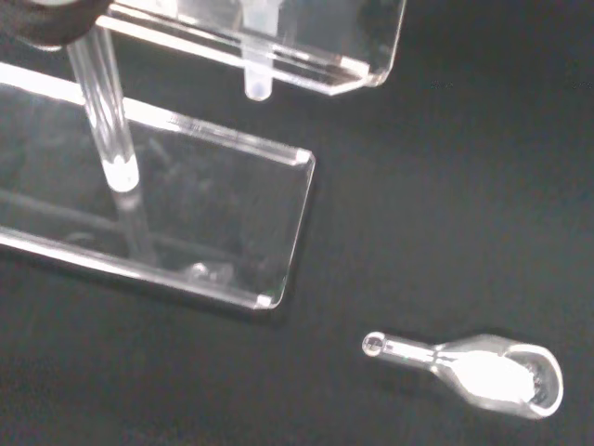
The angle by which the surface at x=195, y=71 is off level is 0°.
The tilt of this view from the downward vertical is 24°.
